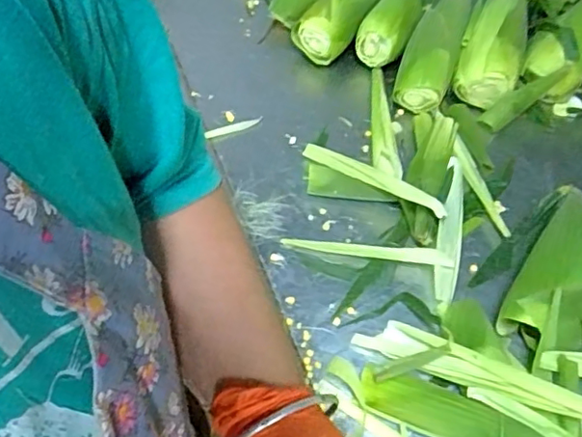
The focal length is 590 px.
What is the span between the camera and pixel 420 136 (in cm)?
72.1

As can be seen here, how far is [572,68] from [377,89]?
24.4 centimetres

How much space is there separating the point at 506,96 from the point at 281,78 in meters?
0.31

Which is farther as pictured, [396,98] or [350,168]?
[396,98]

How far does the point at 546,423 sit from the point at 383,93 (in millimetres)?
443

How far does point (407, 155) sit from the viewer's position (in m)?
0.71

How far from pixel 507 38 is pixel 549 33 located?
0.07 metres

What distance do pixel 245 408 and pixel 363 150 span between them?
465mm

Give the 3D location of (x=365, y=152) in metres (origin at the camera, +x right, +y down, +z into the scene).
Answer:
(0.094, -0.082, 0.726)

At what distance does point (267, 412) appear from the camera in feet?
1.03

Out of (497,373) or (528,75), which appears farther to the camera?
(528,75)

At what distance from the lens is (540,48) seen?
74.6 centimetres

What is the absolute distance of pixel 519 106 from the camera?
739 mm

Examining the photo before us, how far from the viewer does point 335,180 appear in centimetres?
69.0

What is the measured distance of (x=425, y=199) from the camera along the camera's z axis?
0.63 m

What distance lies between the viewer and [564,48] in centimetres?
73.3

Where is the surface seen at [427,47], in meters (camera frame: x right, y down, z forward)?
(0.176, -0.219, 0.742)

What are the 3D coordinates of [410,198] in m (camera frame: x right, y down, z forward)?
(0.132, -0.023, 0.644)

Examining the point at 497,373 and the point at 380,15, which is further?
the point at 380,15

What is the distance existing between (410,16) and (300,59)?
161mm

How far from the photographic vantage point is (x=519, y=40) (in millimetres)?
731
